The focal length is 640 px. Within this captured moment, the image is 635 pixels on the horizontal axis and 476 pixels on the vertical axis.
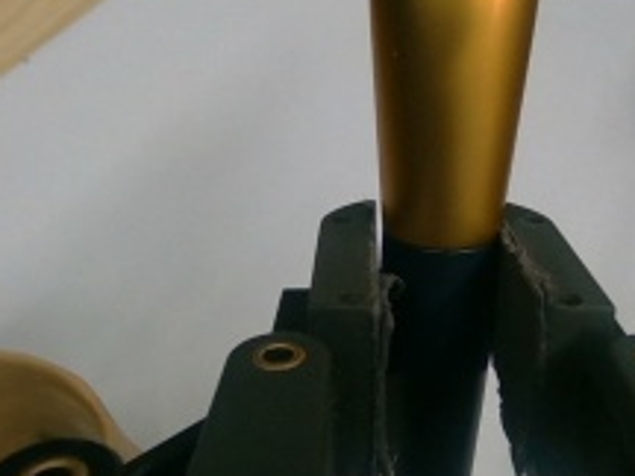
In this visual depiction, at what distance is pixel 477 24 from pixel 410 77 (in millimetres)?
10

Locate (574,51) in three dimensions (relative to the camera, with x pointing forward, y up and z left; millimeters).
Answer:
(375, 115, -158)

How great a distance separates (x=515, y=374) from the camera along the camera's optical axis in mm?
82

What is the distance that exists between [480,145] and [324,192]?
0.231 meters

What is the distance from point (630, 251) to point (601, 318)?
0.860ft

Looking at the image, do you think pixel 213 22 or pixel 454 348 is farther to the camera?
pixel 213 22

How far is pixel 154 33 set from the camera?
358 mm

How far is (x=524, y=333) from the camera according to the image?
0.079m

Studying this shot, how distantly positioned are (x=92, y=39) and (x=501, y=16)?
322 mm

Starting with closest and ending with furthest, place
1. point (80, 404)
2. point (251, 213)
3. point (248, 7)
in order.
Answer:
point (80, 404), point (251, 213), point (248, 7)

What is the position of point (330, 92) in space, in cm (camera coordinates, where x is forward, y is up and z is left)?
(34.5, 7.9, -0.8)

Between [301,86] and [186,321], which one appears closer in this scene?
[186,321]

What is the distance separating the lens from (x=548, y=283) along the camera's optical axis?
0.077m

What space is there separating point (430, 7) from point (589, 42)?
35.6 cm

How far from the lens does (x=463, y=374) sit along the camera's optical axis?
95mm

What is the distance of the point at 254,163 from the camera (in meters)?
0.318

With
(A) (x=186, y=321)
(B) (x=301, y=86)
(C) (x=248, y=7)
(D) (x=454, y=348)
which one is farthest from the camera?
(C) (x=248, y=7)

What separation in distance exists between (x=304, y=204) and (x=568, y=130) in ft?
0.511

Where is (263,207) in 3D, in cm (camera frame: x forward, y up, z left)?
(30.6, 1.5, 2.5)

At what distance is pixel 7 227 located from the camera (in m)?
0.293

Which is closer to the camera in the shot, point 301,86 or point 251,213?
point 251,213

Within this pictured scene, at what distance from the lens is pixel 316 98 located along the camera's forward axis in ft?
1.123

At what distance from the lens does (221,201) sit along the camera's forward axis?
0.306m
